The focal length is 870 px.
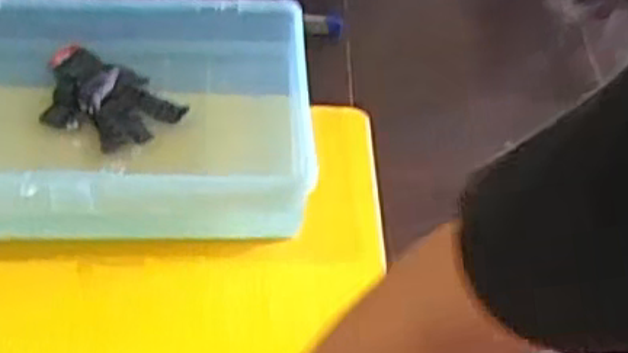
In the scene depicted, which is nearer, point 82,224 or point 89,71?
point 82,224

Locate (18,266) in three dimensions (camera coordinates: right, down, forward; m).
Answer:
(-0.223, 0.068, 0.654)

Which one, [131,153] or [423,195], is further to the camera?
[423,195]

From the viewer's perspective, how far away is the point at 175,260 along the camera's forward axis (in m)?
0.681

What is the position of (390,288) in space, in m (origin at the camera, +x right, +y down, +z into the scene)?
(0.038, 0.055, 0.434)

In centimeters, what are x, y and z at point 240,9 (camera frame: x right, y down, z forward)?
(-6.6, -14.9, 77.4)

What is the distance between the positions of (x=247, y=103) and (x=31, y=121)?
0.184 meters

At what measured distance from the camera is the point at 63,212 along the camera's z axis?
2.105ft

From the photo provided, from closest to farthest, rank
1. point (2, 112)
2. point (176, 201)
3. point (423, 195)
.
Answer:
point (176, 201) < point (2, 112) < point (423, 195)

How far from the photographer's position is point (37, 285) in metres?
0.646

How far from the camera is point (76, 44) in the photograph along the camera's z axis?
774mm

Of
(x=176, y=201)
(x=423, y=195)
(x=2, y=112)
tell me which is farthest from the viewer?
(x=423, y=195)

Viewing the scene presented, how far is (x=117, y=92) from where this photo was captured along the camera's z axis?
739 millimetres

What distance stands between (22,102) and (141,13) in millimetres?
129

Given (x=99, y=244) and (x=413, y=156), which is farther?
(x=413, y=156)

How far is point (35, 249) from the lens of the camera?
672mm

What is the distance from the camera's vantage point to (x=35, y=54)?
76.9 centimetres

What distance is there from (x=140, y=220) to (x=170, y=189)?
44 millimetres

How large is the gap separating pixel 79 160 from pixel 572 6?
143.8 centimetres

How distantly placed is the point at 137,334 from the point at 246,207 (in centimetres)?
12.5

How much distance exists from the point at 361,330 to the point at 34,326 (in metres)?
0.300

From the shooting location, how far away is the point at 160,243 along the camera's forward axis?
0.682 metres

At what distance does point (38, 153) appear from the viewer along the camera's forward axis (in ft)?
2.357
